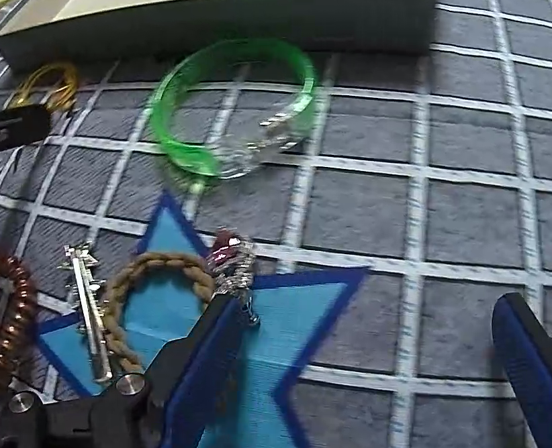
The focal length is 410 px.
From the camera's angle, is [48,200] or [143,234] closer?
[143,234]

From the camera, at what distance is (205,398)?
8.4cm

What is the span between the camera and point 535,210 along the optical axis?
0.132 m

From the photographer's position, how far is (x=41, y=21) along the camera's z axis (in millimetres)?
263

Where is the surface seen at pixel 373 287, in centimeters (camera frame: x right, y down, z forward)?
(3.1, 2.1, 13.3)

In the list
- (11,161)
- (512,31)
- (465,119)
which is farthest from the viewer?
(11,161)

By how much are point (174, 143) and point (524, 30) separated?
190mm

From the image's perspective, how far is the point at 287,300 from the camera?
0.137 metres

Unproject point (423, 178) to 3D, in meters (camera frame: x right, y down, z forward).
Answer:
(0.055, -0.017, 0.147)

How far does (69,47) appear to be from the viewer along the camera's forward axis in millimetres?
216

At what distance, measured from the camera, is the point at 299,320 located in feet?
0.435

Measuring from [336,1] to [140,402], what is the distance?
0.166m

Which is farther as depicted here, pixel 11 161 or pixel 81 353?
pixel 11 161

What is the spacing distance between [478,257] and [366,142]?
6.3cm

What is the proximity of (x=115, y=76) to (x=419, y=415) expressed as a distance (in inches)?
8.67

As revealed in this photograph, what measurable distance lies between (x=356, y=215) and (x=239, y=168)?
0.164ft

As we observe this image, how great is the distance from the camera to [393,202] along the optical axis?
5.72 inches

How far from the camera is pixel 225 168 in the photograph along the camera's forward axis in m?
0.163

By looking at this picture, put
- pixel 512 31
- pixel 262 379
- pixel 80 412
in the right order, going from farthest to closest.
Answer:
pixel 512 31, pixel 262 379, pixel 80 412

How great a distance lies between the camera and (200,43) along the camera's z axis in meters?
0.199

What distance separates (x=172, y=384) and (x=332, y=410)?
0.061 meters

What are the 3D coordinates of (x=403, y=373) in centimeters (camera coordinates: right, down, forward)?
(3.7, 4.7, 11.8)

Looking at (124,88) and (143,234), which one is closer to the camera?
(143,234)
